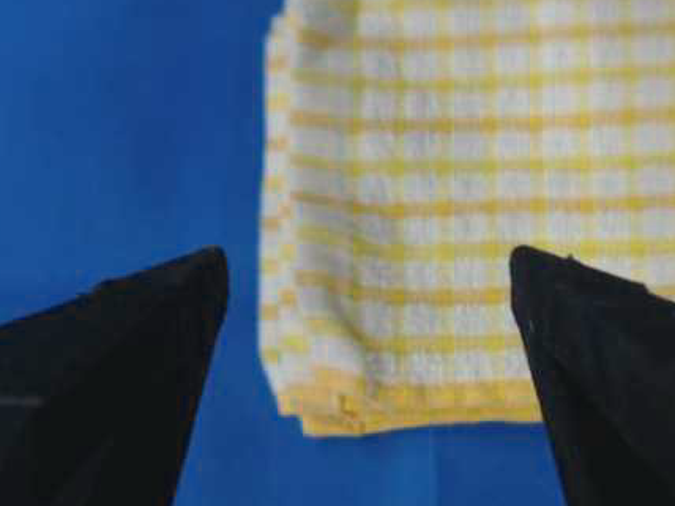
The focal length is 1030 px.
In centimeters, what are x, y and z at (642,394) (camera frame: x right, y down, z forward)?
(3.0, 1.4, 9.9)

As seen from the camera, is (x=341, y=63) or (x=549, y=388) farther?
(x=341, y=63)

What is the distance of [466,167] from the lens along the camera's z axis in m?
0.289

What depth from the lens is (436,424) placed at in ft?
0.920

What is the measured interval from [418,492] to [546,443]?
37 mm

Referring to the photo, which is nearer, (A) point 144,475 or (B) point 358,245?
(A) point 144,475

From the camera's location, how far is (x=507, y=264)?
277 millimetres

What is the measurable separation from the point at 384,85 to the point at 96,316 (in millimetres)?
197

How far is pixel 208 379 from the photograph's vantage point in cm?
29.6

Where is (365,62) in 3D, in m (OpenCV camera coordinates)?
(0.008, -0.056, 0.302)

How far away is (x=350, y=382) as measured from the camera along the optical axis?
26.8 cm

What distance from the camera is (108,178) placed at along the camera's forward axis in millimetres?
322

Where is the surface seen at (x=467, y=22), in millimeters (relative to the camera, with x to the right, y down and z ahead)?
(38, -68, 301)

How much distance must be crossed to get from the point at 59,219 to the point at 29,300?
0.026 m

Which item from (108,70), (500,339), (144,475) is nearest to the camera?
(144,475)

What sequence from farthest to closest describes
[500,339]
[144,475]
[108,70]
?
1. [108,70]
2. [500,339]
3. [144,475]

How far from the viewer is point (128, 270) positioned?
1.020 ft

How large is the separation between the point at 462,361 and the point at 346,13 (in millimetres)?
111

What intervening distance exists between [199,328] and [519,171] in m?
0.164

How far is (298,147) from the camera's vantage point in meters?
0.290

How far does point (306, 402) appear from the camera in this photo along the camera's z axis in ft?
0.907

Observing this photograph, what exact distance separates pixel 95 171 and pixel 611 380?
243 mm
